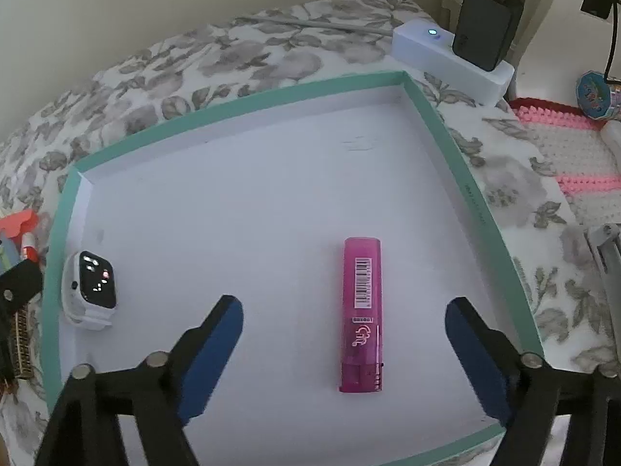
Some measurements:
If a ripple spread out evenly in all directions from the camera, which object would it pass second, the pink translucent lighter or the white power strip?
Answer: The white power strip
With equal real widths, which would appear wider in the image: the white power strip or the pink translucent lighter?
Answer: The pink translucent lighter
